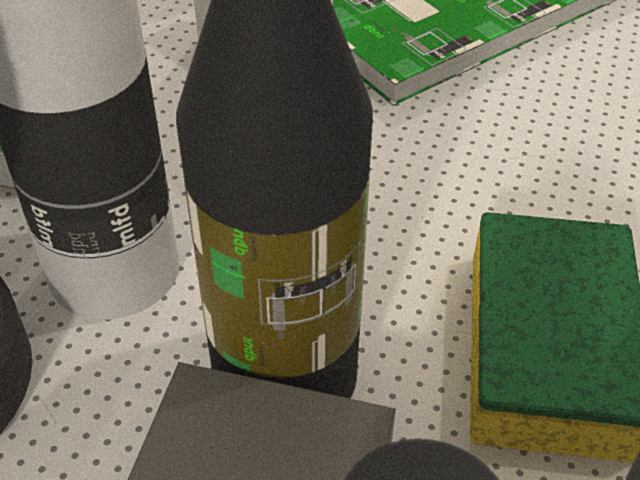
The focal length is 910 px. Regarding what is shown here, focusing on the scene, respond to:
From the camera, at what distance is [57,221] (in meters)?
0.351

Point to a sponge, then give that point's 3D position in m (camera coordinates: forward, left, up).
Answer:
(555, 337), at (0.350, -0.091, -0.038)

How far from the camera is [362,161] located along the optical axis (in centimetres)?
27.2

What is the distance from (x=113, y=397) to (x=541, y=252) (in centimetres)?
18.7

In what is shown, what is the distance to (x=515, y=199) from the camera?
0.447m

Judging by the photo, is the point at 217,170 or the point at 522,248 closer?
the point at 217,170

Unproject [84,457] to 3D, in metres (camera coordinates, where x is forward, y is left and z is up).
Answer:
(0.349, 0.091, -0.084)

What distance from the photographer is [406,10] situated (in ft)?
1.746

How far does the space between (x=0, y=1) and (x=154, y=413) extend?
0.549 ft

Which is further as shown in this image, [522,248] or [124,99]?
[522,248]

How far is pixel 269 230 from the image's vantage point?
0.887 feet

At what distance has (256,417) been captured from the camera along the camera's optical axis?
310 mm

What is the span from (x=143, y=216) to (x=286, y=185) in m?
0.123

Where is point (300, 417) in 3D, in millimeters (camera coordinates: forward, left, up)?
(310, 7, -61)

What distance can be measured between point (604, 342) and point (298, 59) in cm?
18.0

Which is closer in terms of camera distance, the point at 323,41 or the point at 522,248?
the point at 323,41

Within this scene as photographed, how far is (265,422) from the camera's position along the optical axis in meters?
0.308

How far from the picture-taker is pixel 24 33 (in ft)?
0.951
